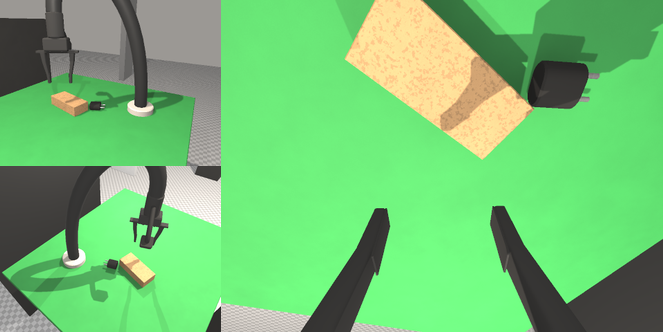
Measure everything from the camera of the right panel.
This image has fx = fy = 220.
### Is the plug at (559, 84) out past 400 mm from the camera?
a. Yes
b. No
b. No

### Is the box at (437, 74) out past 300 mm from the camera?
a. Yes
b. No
b. No

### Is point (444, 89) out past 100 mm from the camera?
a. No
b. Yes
b. Yes

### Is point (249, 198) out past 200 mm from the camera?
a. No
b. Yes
b. Yes

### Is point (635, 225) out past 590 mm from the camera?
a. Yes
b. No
b. No

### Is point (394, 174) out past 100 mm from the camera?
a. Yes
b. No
a. Yes

